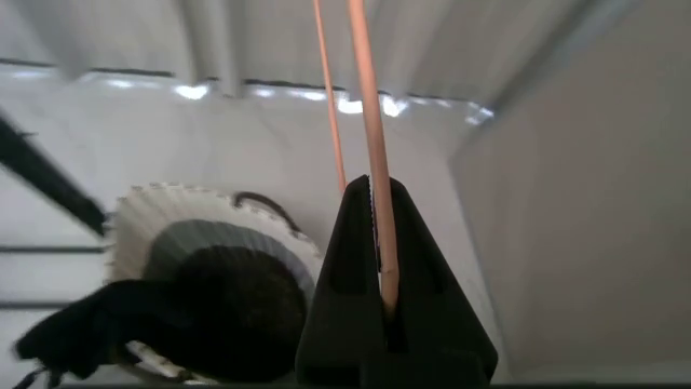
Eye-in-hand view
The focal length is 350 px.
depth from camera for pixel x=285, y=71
Measured from the camera, pixel x=285, y=71 is 53.2 inches away.
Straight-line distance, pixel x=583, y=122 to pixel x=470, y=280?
As the crow flies, pixel x=583, y=122 to pixel x=470, y=280 is 23.9 inches.
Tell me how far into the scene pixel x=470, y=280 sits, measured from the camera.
Pixel x=470, y=280 sits 48.0 inches from the camera.
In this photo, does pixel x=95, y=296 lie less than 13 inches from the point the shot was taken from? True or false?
false
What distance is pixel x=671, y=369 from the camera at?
The range from the camera to pixel x=671, y=369 is 28.0 inches.
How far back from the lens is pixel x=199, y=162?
From the lens, pixel x=199, y=162 is about 47.8 inches away.
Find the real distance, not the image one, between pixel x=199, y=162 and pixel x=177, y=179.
Pixel x=199, y=162 and pixel x=177, y=179 sit about 3.7 inches from each other.
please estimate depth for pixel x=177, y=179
The camera sees pixel x=177, y=179 at a depth of 45.9 inches.
